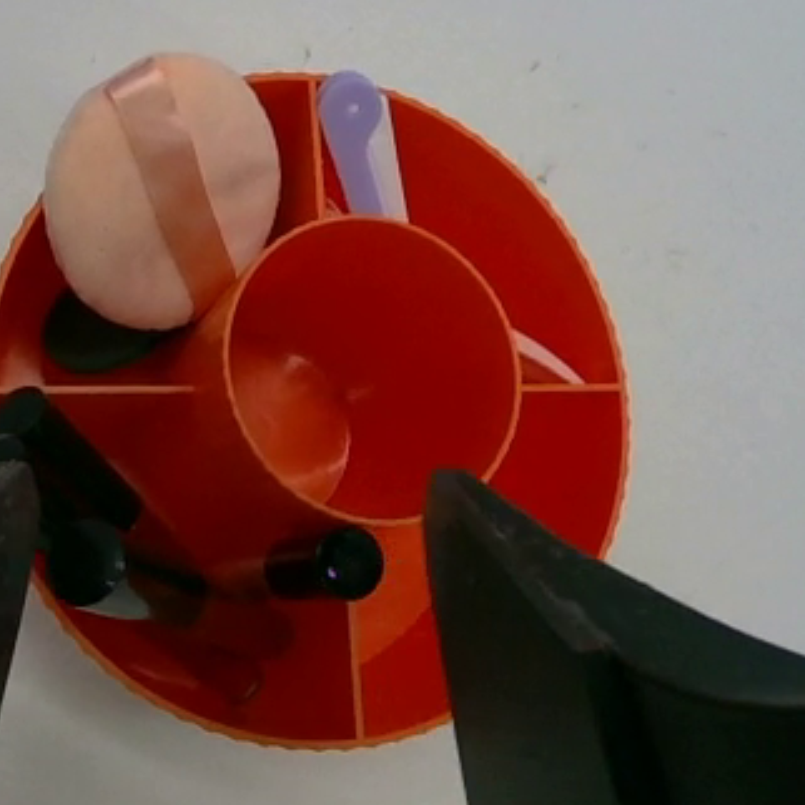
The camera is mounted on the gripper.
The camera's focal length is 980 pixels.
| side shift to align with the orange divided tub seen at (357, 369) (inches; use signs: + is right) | 1.1 |
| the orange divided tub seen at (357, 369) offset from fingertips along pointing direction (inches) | 3.3 |
